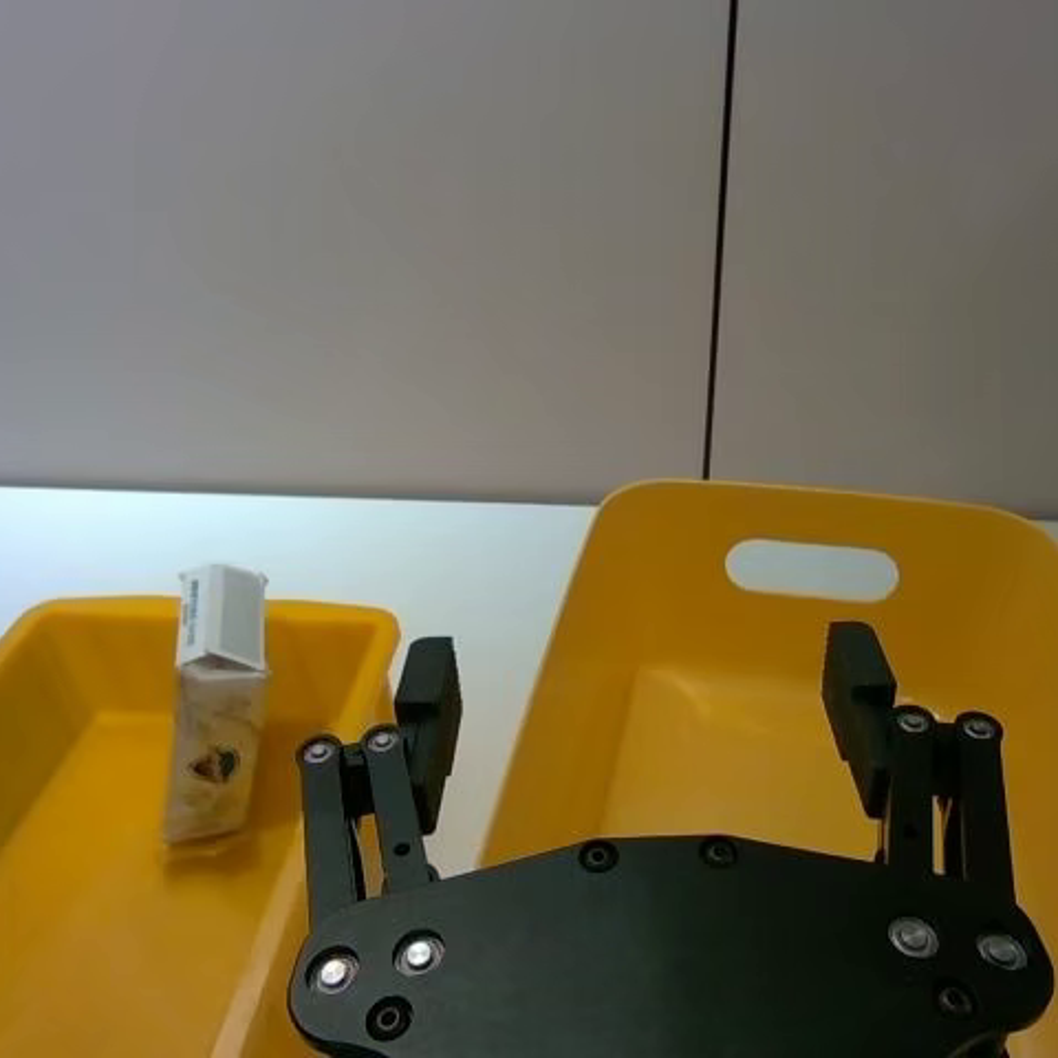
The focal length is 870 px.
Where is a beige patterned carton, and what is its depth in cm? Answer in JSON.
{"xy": [214, 706], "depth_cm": 33.3}
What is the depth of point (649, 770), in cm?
42.1
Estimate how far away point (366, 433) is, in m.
0.580
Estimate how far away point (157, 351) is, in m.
0.547
